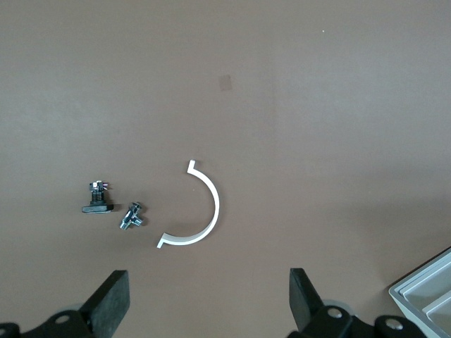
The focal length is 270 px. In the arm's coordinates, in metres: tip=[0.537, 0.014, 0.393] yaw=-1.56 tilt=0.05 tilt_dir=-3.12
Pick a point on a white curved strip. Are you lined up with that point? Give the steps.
White curved strip: at (171, 239)
Spot straight below the gripper: (222, 176)
Gap right in the image ≈ -0.108 m
Gap up in the image ≈ -0.130 m
Image right, in the arm's axes = (cos(yaw), sin(yaw)) = (cos(-1.56), sin(-1.56)) = (0.011, -1.000)
Image up, in the arm's axes = (-sin(yaw), cos(yaw)) = (1.000, 0.011)
Move = gap right × image right + gap up × image up = -0.108 × (0.011, -1.000) + (-0.130) × (1.000, 0.011) = (-0.131, 0.107) m
New position = tip + move = (0.537, 0.014) + (-0.131, 0.107) = (0.406, 0.121) m
Length of the move = √((-0.131)² + 0.107²) = 0.169 m
Lined up (within 0.02 m)? 0.169 ≥ 0.02, so no
